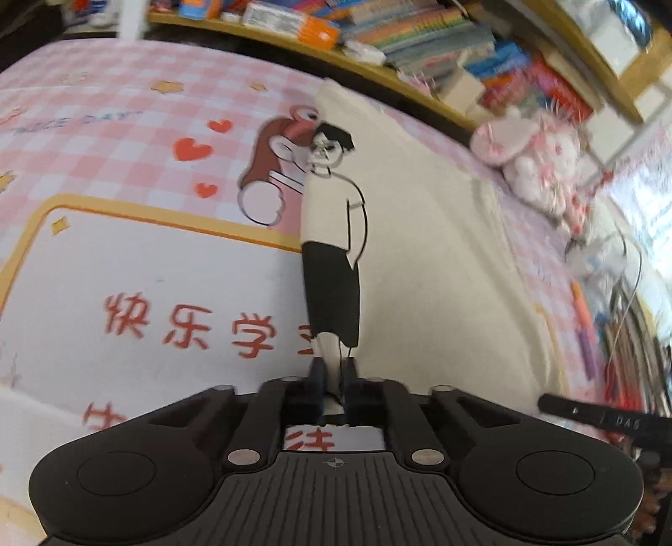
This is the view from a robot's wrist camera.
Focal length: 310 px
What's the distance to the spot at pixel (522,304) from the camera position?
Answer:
about 25.3 centimeters
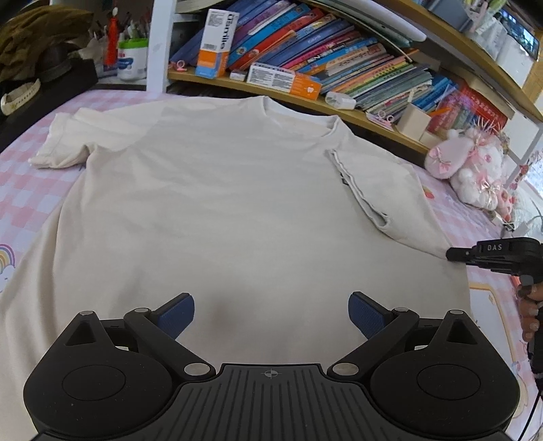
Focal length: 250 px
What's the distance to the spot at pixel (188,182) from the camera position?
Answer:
about 26.0 centimeters
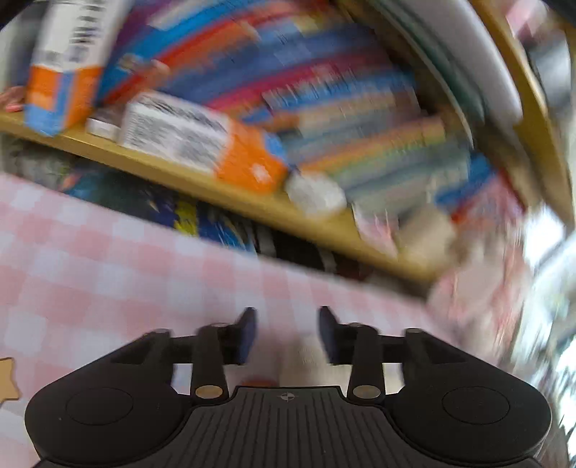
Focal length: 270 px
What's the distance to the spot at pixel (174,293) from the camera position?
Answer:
about 18.3 centimeters
